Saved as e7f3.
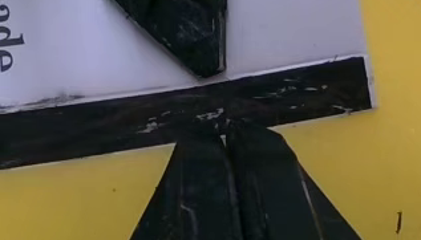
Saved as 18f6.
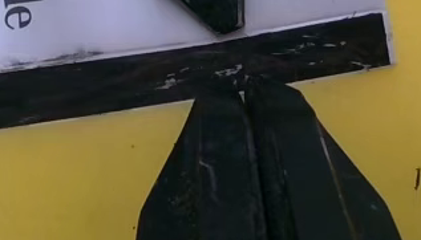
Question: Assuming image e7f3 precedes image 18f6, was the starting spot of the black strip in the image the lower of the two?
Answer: yes

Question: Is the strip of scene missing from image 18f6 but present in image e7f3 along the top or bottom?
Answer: top

